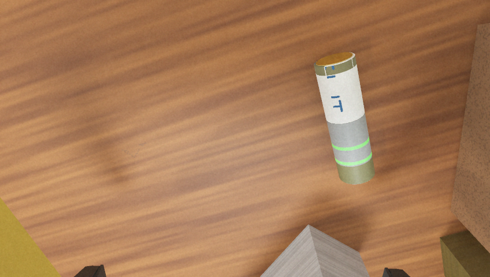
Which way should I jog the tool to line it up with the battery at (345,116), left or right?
right

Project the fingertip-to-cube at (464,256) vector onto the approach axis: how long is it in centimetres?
2.3 cm

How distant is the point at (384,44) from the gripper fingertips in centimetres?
9.9 cm

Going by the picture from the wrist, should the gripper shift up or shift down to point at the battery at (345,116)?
up

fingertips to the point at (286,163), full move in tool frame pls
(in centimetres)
right: 1.8 cm / up: 2.5 cm / forward: 3.7 cm

